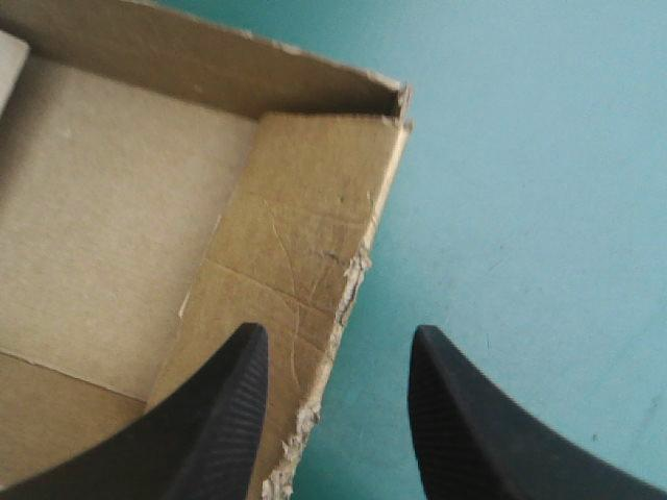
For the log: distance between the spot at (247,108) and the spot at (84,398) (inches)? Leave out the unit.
6.8
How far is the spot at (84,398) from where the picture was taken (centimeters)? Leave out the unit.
26.5
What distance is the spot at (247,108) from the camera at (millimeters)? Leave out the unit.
278
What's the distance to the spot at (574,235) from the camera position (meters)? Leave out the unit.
0.305
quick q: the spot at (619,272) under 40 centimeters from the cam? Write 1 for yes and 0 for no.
1
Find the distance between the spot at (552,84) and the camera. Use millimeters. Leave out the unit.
316
